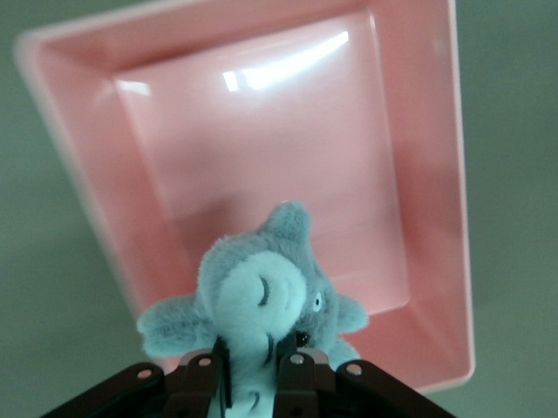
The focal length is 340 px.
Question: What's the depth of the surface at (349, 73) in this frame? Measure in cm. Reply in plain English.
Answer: 28.4 cm from the camera.

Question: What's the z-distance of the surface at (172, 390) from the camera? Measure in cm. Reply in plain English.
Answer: 10.8 cm or so.

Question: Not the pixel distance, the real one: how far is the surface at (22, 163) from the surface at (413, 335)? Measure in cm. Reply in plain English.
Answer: I get 39.6 cm.

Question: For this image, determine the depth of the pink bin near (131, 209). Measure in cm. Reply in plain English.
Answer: Around 25.3 cm.

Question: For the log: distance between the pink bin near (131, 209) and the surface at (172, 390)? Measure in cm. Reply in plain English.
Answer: I'd say 17.4 cm.

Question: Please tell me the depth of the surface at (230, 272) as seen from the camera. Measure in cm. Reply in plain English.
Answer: The camera is 13.8 cm from the surface at (230, 272).

